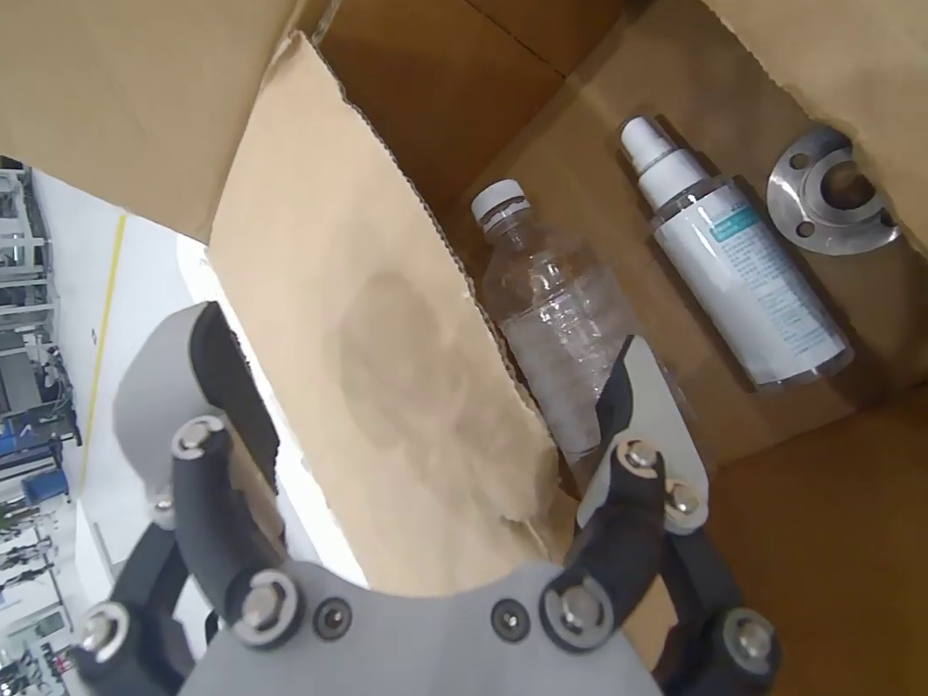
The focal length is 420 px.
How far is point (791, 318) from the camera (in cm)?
16.4
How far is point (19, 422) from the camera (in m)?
4.251
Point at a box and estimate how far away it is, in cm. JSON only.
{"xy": [294, 62], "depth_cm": 14.9}
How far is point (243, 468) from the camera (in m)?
0.085
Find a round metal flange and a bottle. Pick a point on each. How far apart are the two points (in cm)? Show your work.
Round metal flange: pixel (819, 216), depth ≈ 17.4 cm
Bottle: pixel (765, 309), depth ≈ 16.8 cm
Difference in the image plane ≈ 5.3 cm
Depth difference = 17.4 − 16.8 = 0.6 cm
Total distance = √(difference in the image plane² + depth difference²) = √(5.3² + 0.6²) = 5.3 cm
